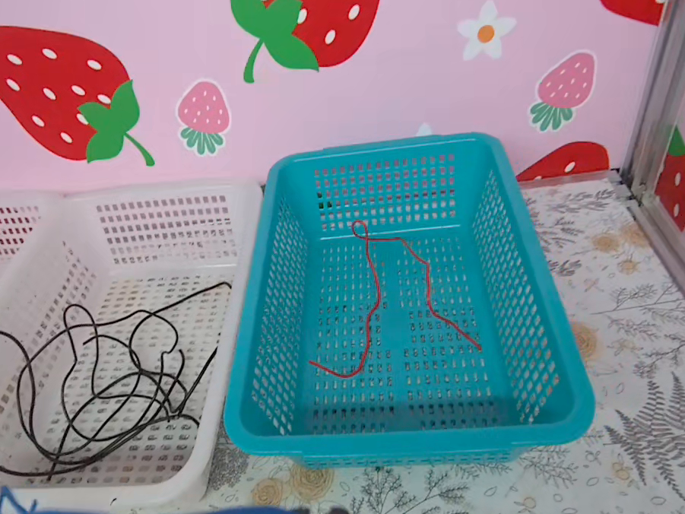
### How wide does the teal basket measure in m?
0.261

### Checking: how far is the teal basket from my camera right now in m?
0.474

